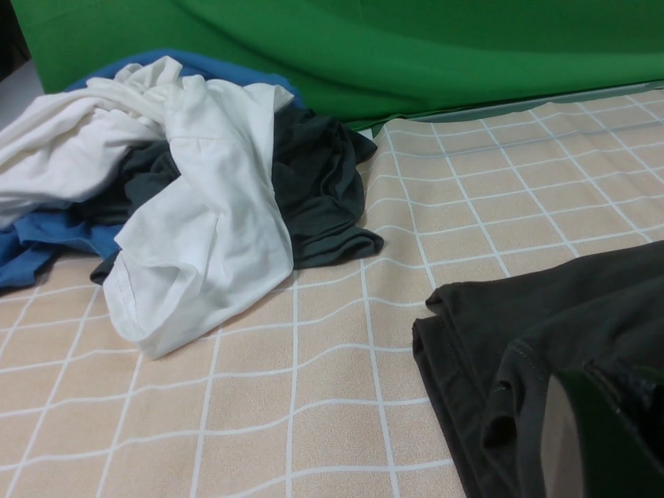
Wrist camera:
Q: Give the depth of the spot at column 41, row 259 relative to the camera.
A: About 49.7cm.
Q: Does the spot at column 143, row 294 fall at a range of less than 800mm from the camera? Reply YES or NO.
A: YES.
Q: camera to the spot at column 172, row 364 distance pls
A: About 38.0cm.
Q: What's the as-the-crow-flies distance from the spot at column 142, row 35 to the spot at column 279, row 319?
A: About 40.3cm.
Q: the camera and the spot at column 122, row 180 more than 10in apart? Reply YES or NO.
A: YES.
